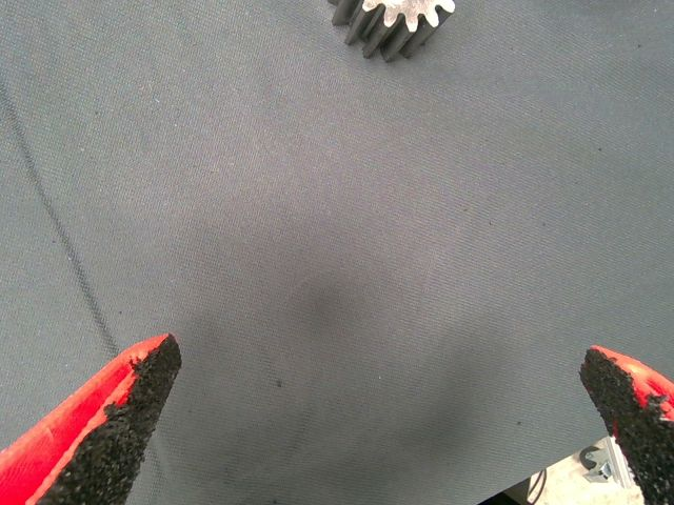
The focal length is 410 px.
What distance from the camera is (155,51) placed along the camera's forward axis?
0.443 feet

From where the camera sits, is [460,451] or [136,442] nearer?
[136,442]

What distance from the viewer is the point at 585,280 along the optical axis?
0.591ft

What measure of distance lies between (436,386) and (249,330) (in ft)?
0.258

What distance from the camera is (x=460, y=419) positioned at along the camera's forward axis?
17.0 centimetres

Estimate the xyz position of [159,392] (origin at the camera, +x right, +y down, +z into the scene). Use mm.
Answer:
(-40, 29, 87)

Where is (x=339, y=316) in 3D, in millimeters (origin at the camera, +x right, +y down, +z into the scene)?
(-2, 22, 155)

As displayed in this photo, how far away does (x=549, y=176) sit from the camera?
17.3 cm

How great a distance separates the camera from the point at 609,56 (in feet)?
0.581

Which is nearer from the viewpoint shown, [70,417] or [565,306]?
[70,417]

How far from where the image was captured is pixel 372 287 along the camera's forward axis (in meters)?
0.158

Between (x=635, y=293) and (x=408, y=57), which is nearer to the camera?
(x=408, y=57)

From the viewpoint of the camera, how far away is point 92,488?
64 mm

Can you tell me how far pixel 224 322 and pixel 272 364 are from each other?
0.023 meters

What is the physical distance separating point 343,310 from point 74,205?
0.322 ft

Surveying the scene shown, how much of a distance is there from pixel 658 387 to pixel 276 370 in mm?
113

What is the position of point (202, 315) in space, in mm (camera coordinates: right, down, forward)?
(-49, 20, 143)

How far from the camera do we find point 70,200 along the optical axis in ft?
0.431

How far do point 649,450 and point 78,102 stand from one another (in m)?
0.174

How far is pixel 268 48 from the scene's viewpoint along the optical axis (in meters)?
0.144

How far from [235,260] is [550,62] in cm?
15.2

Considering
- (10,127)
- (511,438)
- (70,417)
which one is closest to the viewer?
(70,417)

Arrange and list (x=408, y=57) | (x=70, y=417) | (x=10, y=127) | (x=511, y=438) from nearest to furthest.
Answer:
1. (x=70, y=417)
2. (x=10, y=127)
3. (x=408, y=57)
4. (x=511, y=438)
